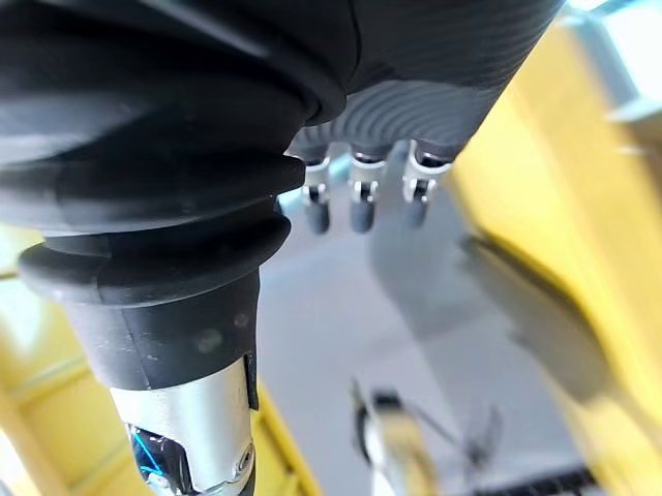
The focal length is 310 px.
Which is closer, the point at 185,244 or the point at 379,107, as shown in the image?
the point at 185,244

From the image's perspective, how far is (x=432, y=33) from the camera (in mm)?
63

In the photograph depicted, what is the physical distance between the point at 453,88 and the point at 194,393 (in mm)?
102

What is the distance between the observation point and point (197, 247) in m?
0.061

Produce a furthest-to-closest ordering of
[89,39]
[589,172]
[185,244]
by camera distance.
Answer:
[589,172] > [185,244] > [89,39]

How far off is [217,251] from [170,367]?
3.2 cm

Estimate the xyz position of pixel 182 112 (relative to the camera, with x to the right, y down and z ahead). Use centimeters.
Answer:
(-2.1, -2.2, 4.7)

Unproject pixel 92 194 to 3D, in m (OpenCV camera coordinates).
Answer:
(-0.034, -0.010, 0.046)

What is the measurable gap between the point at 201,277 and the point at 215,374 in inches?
1.32

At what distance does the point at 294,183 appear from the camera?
7.0cm

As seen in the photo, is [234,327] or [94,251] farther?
[234,327]

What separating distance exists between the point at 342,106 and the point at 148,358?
7.1 cm

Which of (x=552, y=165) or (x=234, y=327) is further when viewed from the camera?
(x=552, y=165)

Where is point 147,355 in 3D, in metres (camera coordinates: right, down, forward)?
(-0.039, 0.021, 0.070)

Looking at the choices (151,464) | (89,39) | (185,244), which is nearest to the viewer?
(89,39)

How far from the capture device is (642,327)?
252mm

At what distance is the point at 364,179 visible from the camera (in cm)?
15.8

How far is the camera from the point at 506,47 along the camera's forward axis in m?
0.068

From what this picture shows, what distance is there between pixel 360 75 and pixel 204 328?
0.223 feet

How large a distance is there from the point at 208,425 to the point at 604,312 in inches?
12.45

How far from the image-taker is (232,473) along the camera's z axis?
9.6 centimetres

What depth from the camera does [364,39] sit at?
6.1cm

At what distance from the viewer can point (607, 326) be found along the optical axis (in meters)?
0.261
